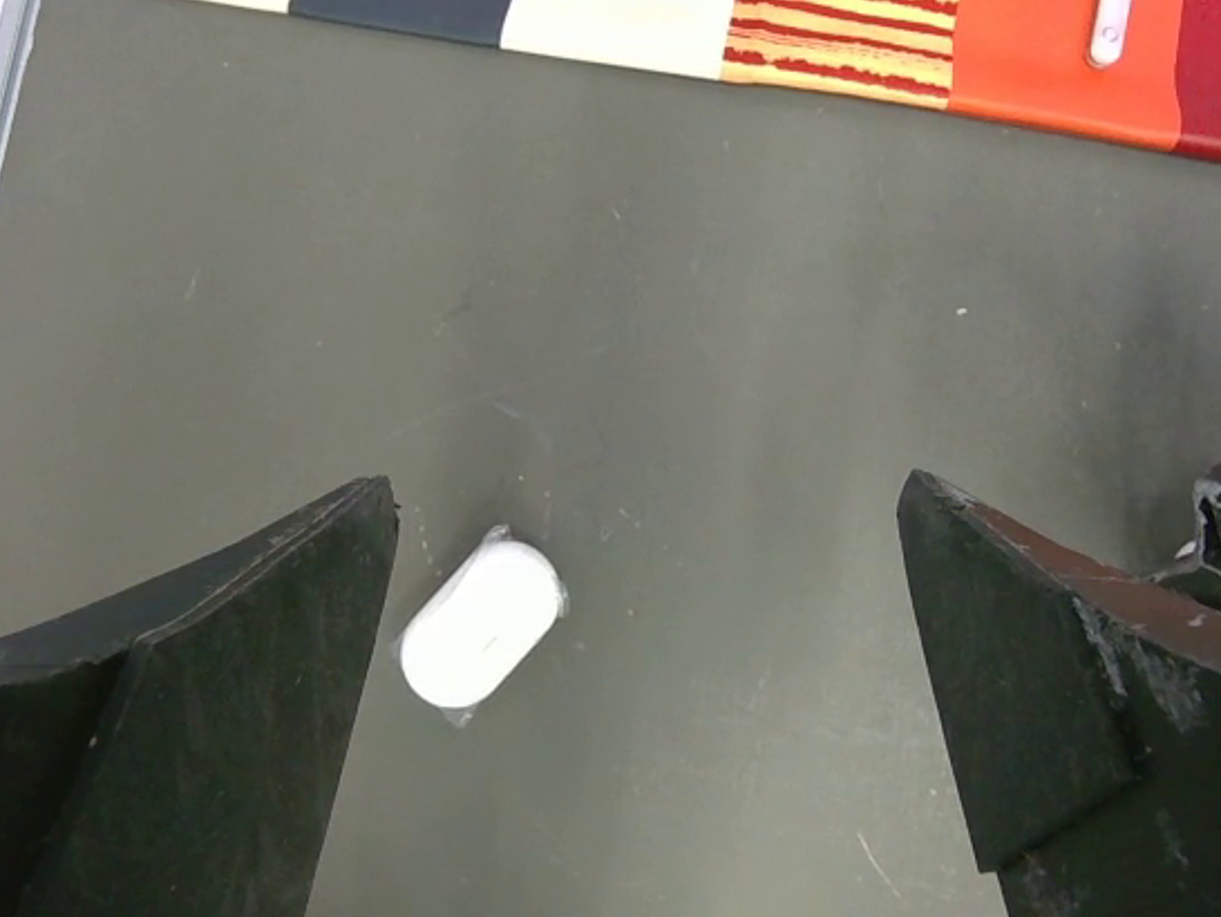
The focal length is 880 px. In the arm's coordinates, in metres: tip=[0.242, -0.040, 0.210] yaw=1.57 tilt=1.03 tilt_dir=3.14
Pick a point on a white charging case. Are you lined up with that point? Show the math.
White charging case: at (504, 598)
Going straight down, the gripper lands at: (646, 514)
Gap right in the image ≈ -0.051 m
Gap up in the image ≈ -0.030 m
Image right, in the arm's axes = (cos(yaw), sin(yaw)) = (cos(1.57), sin(1.57)) = (0.001, 1.000)
Image up, in the arm's axes = (-sin(yaw), cos(yaw)) = (-1.000, 0.001)
Move = gap right × image right + gap up × image up = -0.051 × (0.001, 1.000) + (-0.030) × (-1.000, 0.001) = (0.030, -0.051) m
Target = tip + move = (0.242, -0.040) + (0.030, -0.051) = (0.272, -0.091) m
Length of the move = √(0.030² + (-0.051)²) = 0.059 m
Lined up (within 0.02 m)? 0.059 ≥ 0.02, so no
